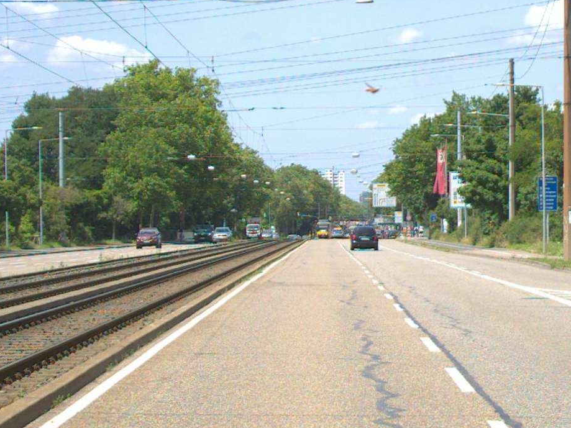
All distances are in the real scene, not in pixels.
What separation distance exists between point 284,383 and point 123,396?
225cm

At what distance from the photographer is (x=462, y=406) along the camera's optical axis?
17.7m

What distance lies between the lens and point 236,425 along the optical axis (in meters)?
15.9

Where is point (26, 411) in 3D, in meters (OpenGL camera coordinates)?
(-2.12, -1.61, -17.55)

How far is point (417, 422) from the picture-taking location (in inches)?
636

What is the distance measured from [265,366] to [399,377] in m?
1.79

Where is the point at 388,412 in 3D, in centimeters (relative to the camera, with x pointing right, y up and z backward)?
(83, -158, -1702)

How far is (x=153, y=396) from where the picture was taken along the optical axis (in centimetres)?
1845

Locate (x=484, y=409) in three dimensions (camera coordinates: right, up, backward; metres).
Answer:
(1.65, -1.60, -17.54)

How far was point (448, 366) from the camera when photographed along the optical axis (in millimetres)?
22529

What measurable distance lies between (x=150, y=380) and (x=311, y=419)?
3.87m

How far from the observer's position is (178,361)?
2300 centimetres

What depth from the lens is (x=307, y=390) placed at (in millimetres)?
19397

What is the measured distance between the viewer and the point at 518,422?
16277 mm

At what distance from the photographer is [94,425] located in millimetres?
15688

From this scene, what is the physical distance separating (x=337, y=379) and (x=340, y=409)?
9.96 ft
